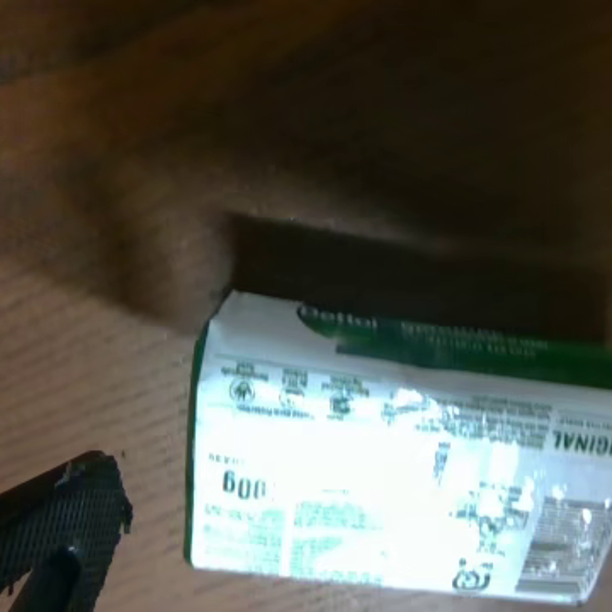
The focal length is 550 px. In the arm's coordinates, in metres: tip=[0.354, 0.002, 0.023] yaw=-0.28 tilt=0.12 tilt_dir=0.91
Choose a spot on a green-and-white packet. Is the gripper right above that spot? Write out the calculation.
Green-and-white packet: at (417, 451)
Where the gripper would land: (376, 473)
Offset right in the picture ≈ 0.008 m
Offset up in the picture ≈ 0.005 m
Picture right, in the arm's axes = (cos(yaw), sin(yaw)) = (cos(-0.28), sin(-0.28)) = (0.961, -0.276)
Picture up, in the arm's axes = (-sin(yaw), cos(yaw)) = (0.276, 0.961)
Move = offset right × picture right + offset up × picture up = 0.008 × (0.961, -0.276) + 0.005 × (0.276, 0.961) = (0.009, 0.003) m
Goal = tip + move = (0.354, 0.002) + (0.009, 0.003) = (0.363, 0.005) m
Length of the move = √(0.009² + 0.003²) = 0.009 m
Lined up (within 0.02 m)? 0.009 < 0.02, so yes
